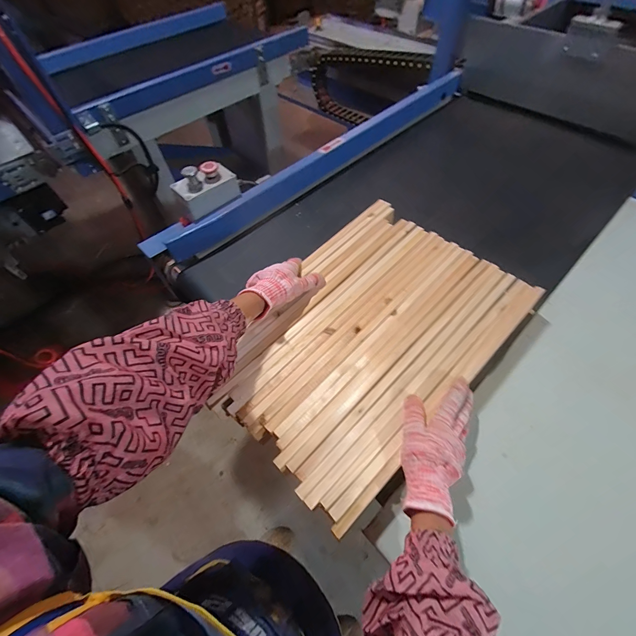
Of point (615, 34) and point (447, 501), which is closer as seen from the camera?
point (447, 501)

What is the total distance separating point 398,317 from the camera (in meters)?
0.51

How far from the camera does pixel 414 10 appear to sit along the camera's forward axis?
1750 mm

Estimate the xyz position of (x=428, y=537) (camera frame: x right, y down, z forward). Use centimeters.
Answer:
(11.4, 22.8, 31.8)

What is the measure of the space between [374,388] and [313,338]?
12.3 centimetres

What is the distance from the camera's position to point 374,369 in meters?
0.46

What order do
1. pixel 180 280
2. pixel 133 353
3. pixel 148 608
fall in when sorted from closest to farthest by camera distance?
1. pixel 148 608
2. pixel 133 353
3. pixel 180 280

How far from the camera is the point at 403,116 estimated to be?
0.91 meters

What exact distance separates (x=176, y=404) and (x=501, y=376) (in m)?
0.47

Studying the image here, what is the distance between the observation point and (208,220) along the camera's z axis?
2.067 ft

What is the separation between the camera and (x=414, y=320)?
50.5cm

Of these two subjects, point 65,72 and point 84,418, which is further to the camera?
point 65,72

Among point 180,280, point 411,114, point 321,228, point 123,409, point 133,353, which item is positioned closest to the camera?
point 123,409

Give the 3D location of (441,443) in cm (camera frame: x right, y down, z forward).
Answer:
(14.9, 15.2, 36.8)

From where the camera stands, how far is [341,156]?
81.2 cm

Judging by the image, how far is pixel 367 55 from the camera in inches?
61.22

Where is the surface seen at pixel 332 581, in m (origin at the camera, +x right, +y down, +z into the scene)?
(0.052, 0.910, 1.059)

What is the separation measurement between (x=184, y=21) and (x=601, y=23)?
148.6 centimetres

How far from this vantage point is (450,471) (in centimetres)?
36.5

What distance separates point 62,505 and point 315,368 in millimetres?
312

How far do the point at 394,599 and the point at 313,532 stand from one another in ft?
3.31

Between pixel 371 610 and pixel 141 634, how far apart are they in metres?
0.22

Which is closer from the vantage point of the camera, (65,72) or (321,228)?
(321,228)
